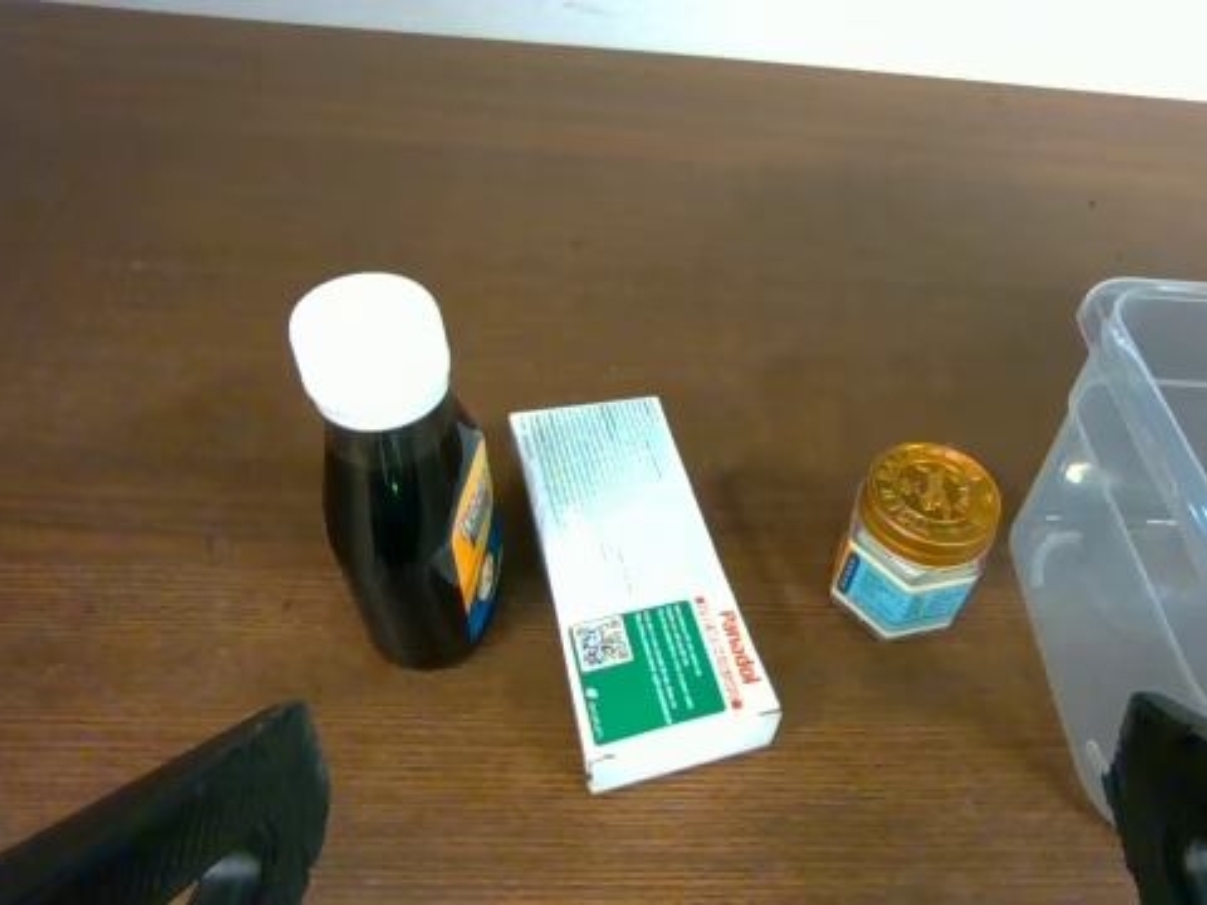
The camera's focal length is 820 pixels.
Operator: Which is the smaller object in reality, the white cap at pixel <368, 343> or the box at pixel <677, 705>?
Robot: the white cap
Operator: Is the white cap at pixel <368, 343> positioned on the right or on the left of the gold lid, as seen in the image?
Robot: left
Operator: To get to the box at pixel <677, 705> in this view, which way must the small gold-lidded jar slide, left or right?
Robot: left
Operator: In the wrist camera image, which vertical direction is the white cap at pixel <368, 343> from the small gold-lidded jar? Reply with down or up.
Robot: up
